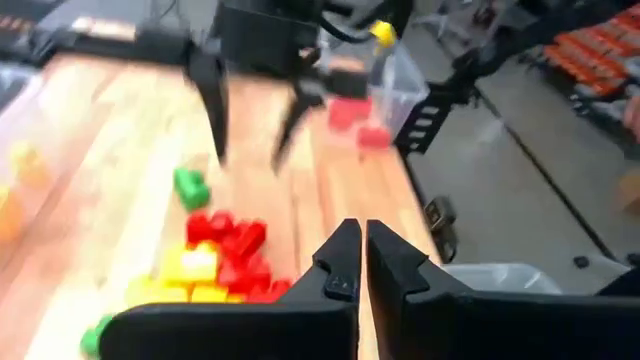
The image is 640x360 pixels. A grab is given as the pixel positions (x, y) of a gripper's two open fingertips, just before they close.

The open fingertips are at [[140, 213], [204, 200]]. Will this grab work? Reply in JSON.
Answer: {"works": false, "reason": "finger_hits_object"}

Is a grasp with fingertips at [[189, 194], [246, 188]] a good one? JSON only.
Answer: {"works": false, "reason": "finger_hits_object"}

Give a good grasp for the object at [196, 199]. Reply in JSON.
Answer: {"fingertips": [[171, 196], [210, 185]]}

